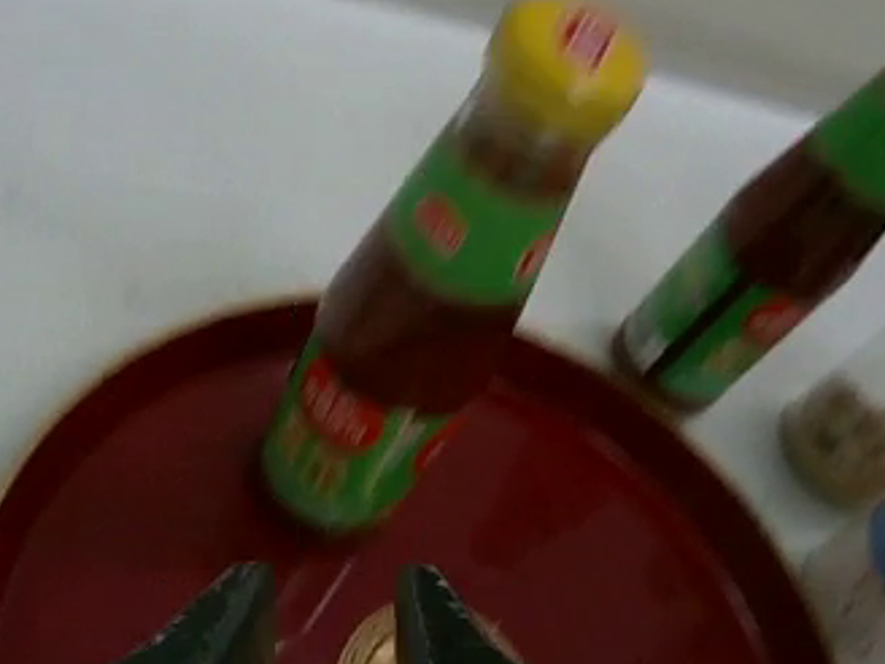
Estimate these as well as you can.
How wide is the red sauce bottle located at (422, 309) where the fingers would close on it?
Around 0.041 m across.
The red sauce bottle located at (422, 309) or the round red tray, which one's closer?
It's the red sauce bottle.
